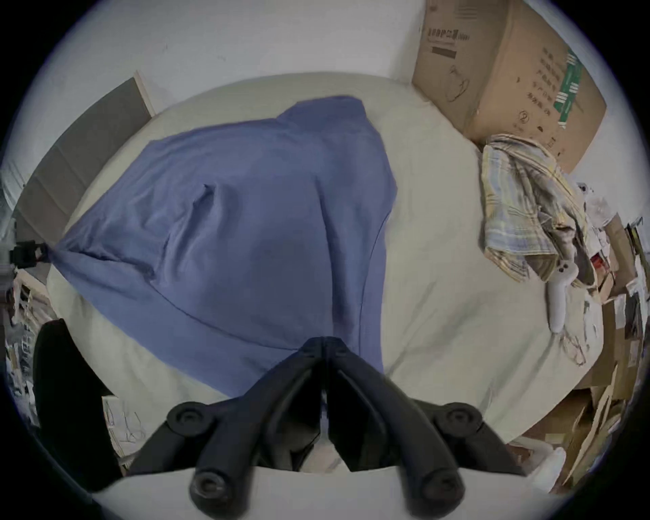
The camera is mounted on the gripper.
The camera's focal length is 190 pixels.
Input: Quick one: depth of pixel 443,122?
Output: 35.6 cm
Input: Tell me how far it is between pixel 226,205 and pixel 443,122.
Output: 54.4 cm
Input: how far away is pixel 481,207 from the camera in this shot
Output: 22.0 cm
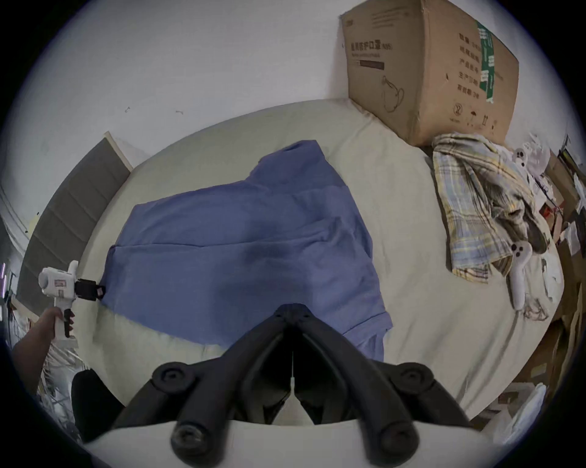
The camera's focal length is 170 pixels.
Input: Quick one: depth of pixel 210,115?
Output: 73.8 cm
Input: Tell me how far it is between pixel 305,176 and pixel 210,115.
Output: 84.2 cm
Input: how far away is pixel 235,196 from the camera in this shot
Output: 32.1 cm
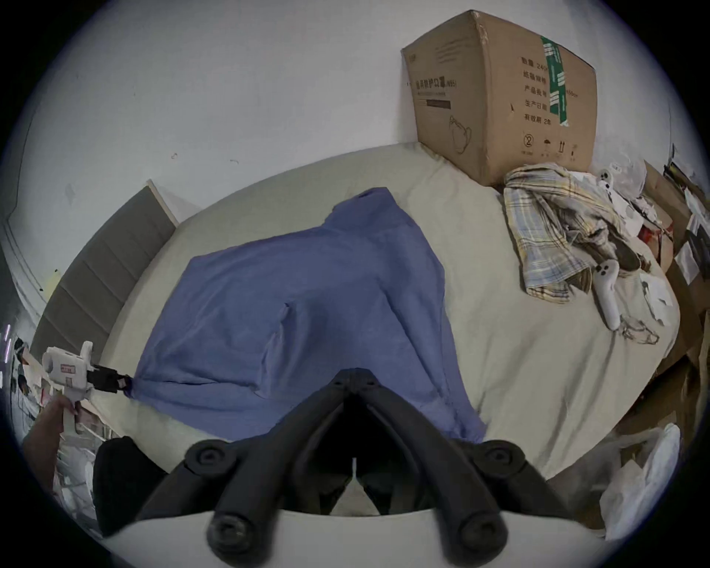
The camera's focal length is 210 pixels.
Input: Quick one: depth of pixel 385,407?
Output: 7.0 cm
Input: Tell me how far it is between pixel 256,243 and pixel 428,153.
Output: 70.7 cm
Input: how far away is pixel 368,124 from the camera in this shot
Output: 80.5 cm
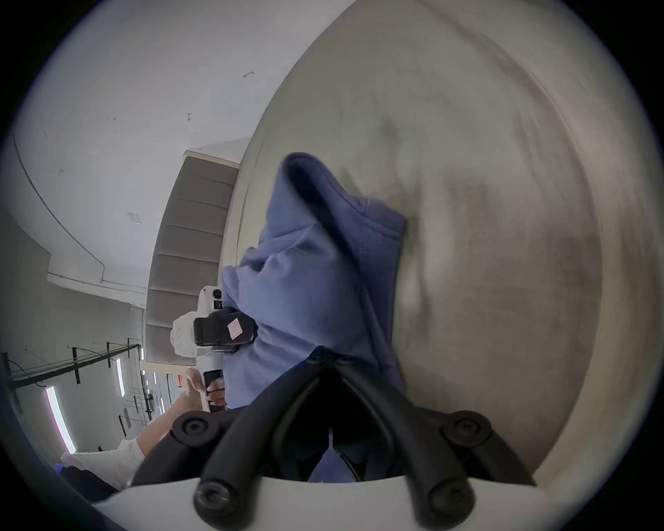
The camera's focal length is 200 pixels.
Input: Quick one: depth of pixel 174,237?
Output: 74.4 cm
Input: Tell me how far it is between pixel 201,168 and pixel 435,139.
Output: 125.6 cm
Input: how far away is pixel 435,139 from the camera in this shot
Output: 7.4 cm
